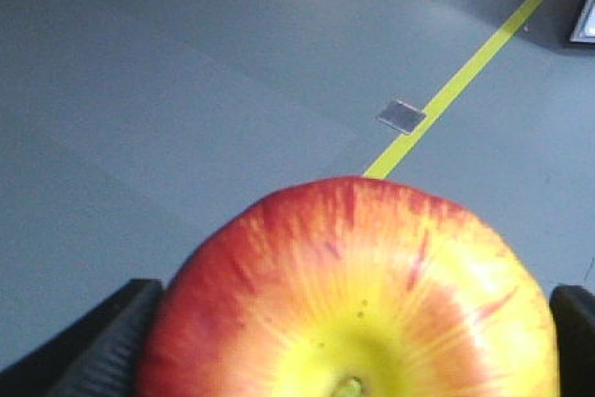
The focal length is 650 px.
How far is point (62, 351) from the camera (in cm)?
9.3
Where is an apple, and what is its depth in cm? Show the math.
Position in the image: (351, 346)
Edge pixels: (147, 340), (554, 340)
Apparent span = 554 − 147 = 407 px
True span ≈ 6.7 cm
Distance from the camera = focal length × true span ÷ apparent span = 650 × 6.7 ÷ 407 = 10.7 cm
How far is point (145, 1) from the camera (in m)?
2.220
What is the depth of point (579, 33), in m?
2.185
